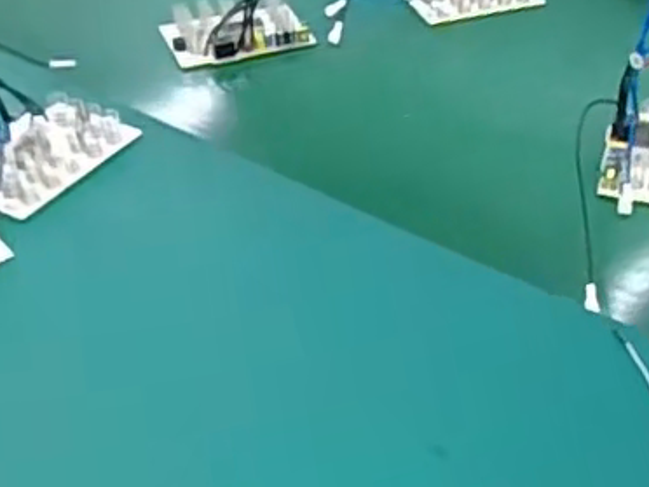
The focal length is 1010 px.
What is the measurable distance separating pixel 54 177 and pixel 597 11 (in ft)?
1.774

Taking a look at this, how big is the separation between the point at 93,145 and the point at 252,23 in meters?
0.210

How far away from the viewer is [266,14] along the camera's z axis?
959 mm

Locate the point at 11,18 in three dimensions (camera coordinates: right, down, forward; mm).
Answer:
(-330, -238, 1102)

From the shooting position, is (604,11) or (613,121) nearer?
(613,121)

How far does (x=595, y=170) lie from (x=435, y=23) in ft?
0.925

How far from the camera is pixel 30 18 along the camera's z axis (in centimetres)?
110.5

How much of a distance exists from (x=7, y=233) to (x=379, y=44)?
38.9 centimetres

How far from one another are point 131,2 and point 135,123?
351mm

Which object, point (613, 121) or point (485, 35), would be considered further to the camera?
point (485, 35)

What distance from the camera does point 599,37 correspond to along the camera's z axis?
0.948m

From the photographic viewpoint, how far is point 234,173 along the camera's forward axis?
0.744 metres

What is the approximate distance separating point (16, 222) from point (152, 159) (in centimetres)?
11.2

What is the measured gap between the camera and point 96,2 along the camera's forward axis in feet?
3.672

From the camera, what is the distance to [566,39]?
0.951 metres

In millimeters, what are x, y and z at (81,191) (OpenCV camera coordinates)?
(-175, -38, 747)

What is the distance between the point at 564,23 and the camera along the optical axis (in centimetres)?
96.4

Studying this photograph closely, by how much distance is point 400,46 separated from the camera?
0.936m

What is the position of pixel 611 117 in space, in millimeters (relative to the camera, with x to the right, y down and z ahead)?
(217, -95, 751)

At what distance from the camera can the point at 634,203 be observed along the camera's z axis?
712mm
